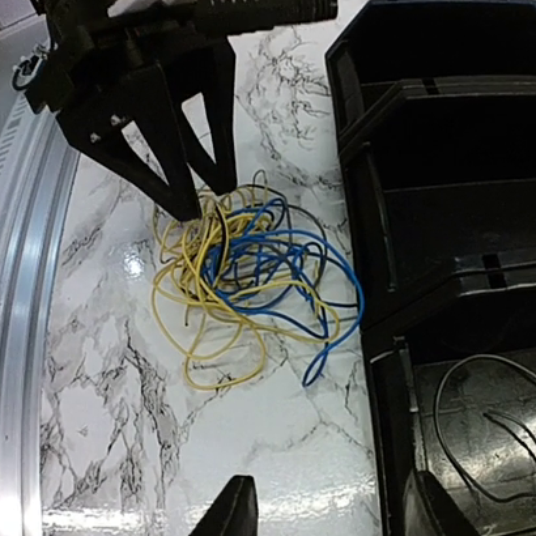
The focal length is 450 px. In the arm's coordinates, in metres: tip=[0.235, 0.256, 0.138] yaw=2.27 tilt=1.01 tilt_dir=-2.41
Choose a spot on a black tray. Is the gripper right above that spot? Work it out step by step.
Black tray: at (467, 178)
Going straight down, the gripper lands at: (346, 507)
Gap right in the picture ≈ 0.089 m
Gap up in the picture ≈ 0.198 m
Picture right, in the arm's axes = (cos(yaw), sin(yaw)) = (cos(2.27), sin(2.27)) = (-0.644, 0.765)
Picture up, in the arm's axes = (-sin(yaw), cos(yaw)) = (-0.765, -0.644)
Move = gap right · picture right + gap up · picture up = 0.089 · (-0.644, 0.765) + 0.198 · (-0.765, -0.644) = (-0.209, -0.059) m
New position = tip + move = (0.235, 0.256) + (-0.209, -0.059) = (0.026, 0.197) m
Distance to move = √((-0.209)² + (-0.059)²) = 0.217 m
Lined up (within 0.02 m)? 0.217 ≥ 0.02, so no
